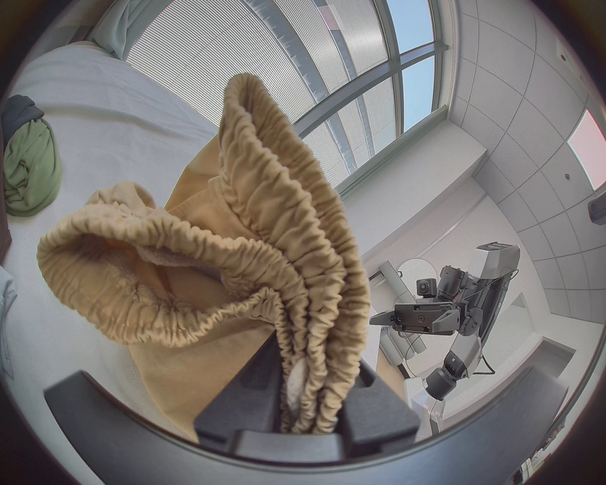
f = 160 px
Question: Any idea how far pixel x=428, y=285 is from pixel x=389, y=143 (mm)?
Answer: 2348 millimetres

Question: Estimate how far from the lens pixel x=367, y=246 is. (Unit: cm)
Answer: 193.5 centimetres

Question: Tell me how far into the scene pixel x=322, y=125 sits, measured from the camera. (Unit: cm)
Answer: 124.2 centimetres

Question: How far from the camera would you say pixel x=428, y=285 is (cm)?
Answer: 23.4 centimetres

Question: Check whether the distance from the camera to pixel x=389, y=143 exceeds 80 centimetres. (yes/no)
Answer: yes

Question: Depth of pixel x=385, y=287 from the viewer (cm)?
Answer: 239.1 centimetres

